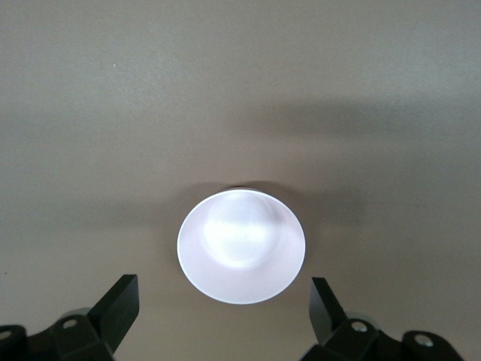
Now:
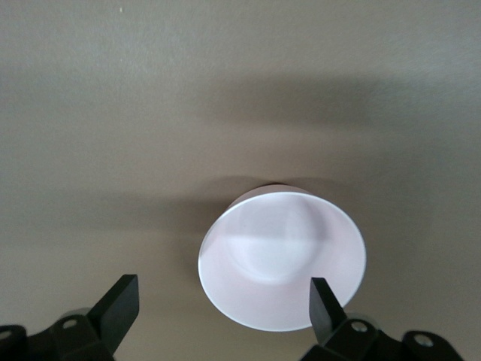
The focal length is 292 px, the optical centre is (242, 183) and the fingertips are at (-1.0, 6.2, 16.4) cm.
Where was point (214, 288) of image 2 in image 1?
[193, 272]
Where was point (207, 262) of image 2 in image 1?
[185, 251]
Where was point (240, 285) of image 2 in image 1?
[216, 270]
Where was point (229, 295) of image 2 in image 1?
[206, 277]
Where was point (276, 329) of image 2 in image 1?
[246, 302]
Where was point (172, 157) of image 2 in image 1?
[157, 169]
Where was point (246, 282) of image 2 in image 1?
[220, 267]
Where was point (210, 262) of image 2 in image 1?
[188, 251]
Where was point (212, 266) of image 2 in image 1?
[190, 255]
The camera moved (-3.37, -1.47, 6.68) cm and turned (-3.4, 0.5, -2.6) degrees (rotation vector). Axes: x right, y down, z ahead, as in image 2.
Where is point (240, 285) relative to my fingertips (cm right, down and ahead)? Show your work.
Match in image 1: (216, 270)
Lens distortion: small
Corrected for the turn = (216, 270) rotated by (3.4, -0.5, 2.6) degrees = (210, 250)
Parallax in y = 250 - 285 = -35 px
Pixels from centre = 250 - 183 = 67 px
Depth = (focal length * move down - pixels from centre * move ahead) / parallax = (292 * (-1.47) - 67 * 6.68) / (-35) = (-429.24 - 447.56) / (-35) = -876.8 / (-35) = 25.1 cm
Right of the camera = (x - centre x) * depth / focal length = (240 - 242) * 25.1 / 292 = -0.2 cm
Down from the camera = (y - centre y) * depth / focal length = (285 - 183) * 25.1 / 292 = 8.8 cm
From the fingertips = (right, down, depth) - fingertips = (-0.2, 8.8, 25.1) - (-1.0, 6.2, 16.4) = (0.8, 2.6, 8.7) cm
Between the fingers? no
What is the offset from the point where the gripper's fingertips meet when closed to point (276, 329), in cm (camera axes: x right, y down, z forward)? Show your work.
Match in image 1: (246, 302)
Lens distortion: small
Corrected for the turn = (246, 302) rotated by (3.4, -0.5, 2.6) degrees = (238, 282)
Parallax in y = 282 - 329 = -47 px
Pixels from centre = 282 - 183 = 99 px
Depth = (focal length * move down - pixels from centre * move ahead) / parallax = (292 * (-1.47) - 99 * 6.68) / (-47) = (-429.24 - 661.32) / (-47) = -1090.56 / (-47) = 23.2 cm
Right of the camera = (x - centre x) * depth / focal length = (276 - 242) * 23.2 / 292 = 2.7 cm
Down from the camera = (y - centre y) * depth / focal length = (329 - 183) * 23.2 / 292 = 11.6 cm
From the fingertips = (right, down, depth) - fingertips = (2.7, 11.6, 23.2) - (-1.0, 6.2, 16.4) = (3.7, 5.4, 6.8) cm
Between the fingers? no
